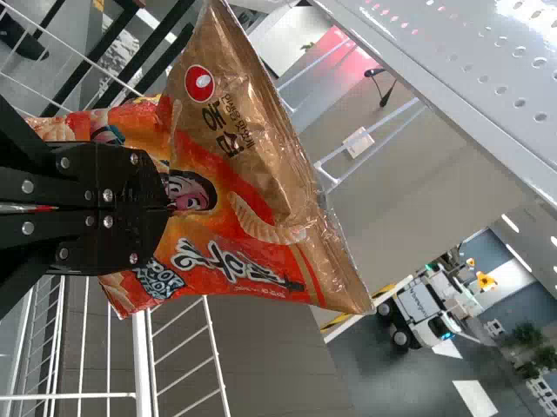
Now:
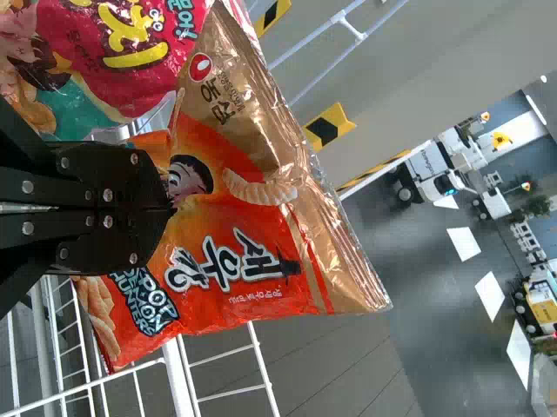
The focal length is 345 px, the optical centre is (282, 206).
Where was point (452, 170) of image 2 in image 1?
[444, 312]
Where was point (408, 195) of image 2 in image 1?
[404, 339]
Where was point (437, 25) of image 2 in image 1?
[398, 174]
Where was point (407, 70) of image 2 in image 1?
[378, 208]
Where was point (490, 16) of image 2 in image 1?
[438, 168]
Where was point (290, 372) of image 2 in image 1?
out of view
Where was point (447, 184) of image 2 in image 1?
[442, 327]
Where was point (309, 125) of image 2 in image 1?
hidden
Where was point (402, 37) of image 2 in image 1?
[371, 183]
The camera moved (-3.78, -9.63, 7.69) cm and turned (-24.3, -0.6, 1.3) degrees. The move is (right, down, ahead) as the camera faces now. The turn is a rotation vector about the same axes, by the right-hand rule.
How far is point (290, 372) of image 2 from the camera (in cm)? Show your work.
Match in image 1: out of view, so can't triangulate
Depth: about 59.5 cm
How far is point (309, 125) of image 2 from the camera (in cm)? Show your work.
Match in image 1: hidden, so can't triangulate
Depth: about 140.1 cm
